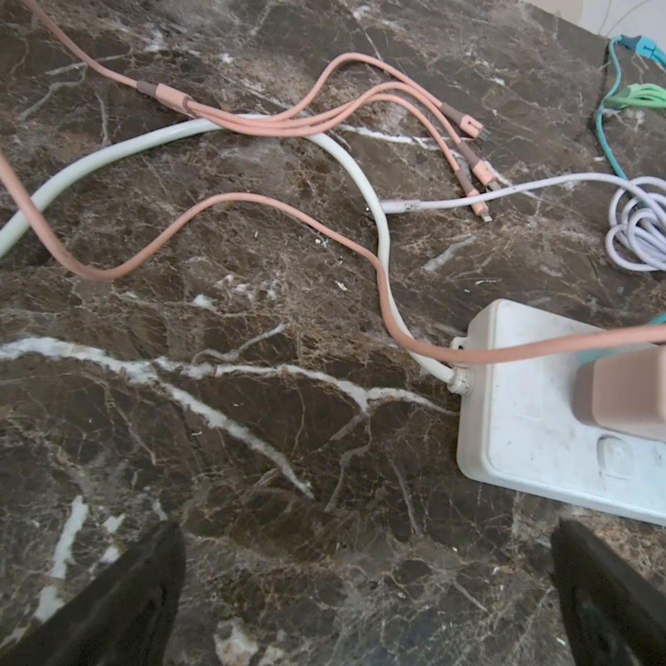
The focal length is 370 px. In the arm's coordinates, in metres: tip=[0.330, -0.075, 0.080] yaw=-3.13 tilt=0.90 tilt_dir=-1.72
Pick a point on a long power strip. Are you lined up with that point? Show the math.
Long power strip: at (520, 438)
Going straight down, the gripper lands at: (329, 532)
Error right in the image: about 0.075 m
Error up in the image: about 0.033 m
Image right, in the arm's axes = (cos(yaw), sin(yaw)) = (cos(-3.13), sin(-3.13)) = (-1.000, -0.012)
Image up, in the arm's axes = (-sin(yaw), cos(yaw)) = (0.012, -1.000)
Move = error right * image right + error up * image up = 0.075 * (-1.000, -0.012) + 0.033 * (0.012, -1.000) = (-0.075, -0.034) m
Goal = tip + move = (0.330, -0.075) + (-0.075, -0.034) = (0.255, -0.109) m
Distance to move = sqrt((-0.075)^2 + (-0.034)^2) = 0.082 m
Lined up (within 0.02 m)? 0.082 >= 0.02, so no
